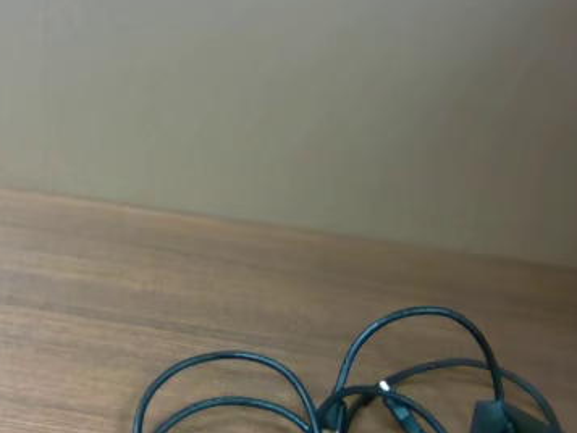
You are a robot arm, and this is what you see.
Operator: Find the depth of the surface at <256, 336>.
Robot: about 428 millimeters
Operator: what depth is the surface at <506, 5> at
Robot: about 558 millimeters
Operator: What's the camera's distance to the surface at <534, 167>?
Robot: about 630 millimeters
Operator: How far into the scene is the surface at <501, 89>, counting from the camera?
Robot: about 593 millimeters
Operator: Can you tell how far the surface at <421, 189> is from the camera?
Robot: about 634 millimeters
